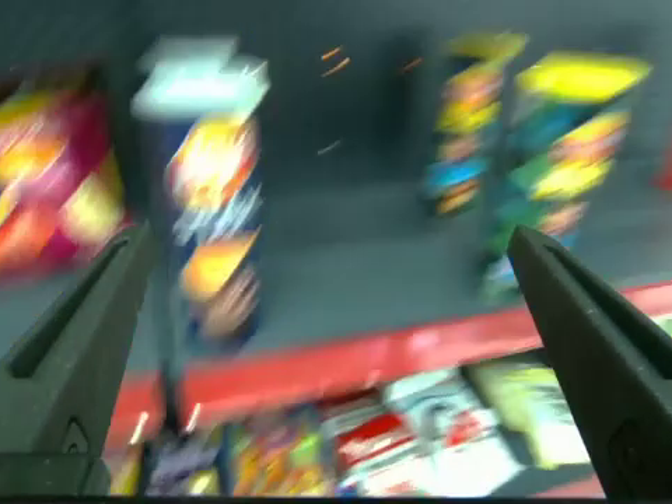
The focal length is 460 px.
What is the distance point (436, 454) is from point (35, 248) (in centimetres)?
63.3

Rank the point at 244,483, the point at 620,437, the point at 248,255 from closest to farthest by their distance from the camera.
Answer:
the point at 620,437, the point at 248,255, the point at 244,483

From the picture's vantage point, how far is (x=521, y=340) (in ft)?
1.476

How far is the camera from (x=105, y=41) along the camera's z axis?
47.2 centimetres

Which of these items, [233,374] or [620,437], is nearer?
[620,437]

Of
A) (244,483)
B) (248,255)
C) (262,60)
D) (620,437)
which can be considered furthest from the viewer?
(244,483)

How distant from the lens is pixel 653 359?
0.089m

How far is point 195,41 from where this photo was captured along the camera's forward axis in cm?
50.7

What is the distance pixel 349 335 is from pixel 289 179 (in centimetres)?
29.5

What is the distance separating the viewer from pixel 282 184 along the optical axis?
2.043 feet

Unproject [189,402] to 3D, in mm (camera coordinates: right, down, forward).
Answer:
(-113, 116, 344)

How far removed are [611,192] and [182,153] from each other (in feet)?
2.164

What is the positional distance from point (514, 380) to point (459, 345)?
55.4 cm

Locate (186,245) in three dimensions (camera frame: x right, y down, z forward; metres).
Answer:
(-0.104, -0.004, 0.314)

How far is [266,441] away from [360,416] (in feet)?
0.532

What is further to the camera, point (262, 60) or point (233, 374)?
point (262, 60)

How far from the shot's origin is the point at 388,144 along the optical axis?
0.659 meters

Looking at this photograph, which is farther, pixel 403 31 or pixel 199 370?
pixel 403 31

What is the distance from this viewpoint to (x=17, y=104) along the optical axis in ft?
1.396

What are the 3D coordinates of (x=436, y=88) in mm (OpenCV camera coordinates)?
(134, -222, 647)

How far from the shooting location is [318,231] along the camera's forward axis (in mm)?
545

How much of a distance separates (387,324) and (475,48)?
12.80 inches

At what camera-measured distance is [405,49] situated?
0.607 metres
